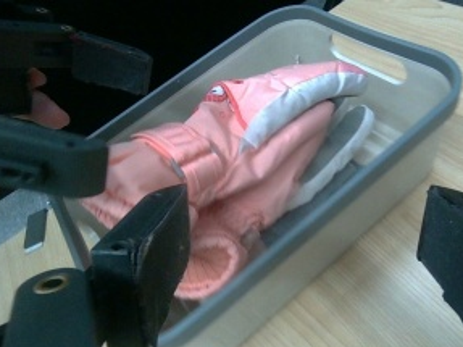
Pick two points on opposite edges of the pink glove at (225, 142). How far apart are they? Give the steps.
Actual span ≈ 5.6 cm
Endpoints: (201, 104), (253, 185)
Span in the image = √((253 − 201)² + (185 − 104)²) = 96 px
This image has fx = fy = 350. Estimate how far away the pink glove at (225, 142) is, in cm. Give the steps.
Depth = focal length × actual span / span in the image = 350 × 5.6 / 96 = 20.4 cm
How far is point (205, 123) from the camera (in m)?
0.196
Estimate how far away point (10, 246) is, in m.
0.367
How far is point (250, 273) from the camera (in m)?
0.179
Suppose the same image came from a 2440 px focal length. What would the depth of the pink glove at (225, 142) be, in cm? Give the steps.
Depth = focal length × actual span / span in the image = 2440 × 5.6 / 96 = 142.3 cm
